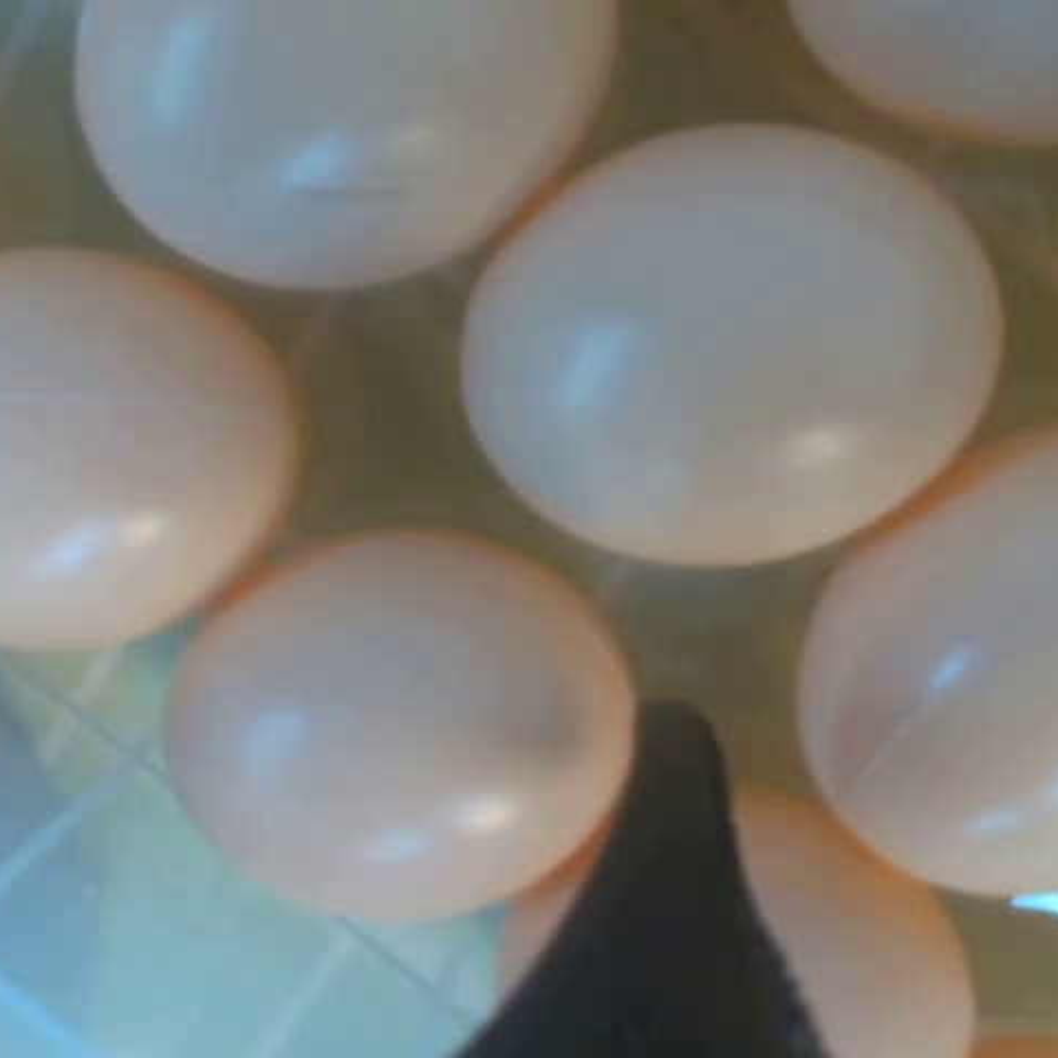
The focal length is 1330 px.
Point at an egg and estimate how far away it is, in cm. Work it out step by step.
Position in the image: (67, 446)
Endpoints: (67, 250), (67, 649)
Span in pixels = 649 - 250 = 399 px
Real span: about 4.0 cm
Distance = focal length * real span / span in pixels = 1330 * 4.0 / 399 = 13.3 cm
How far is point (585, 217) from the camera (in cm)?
12.0
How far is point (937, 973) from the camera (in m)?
0.130
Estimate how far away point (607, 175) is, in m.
0.121
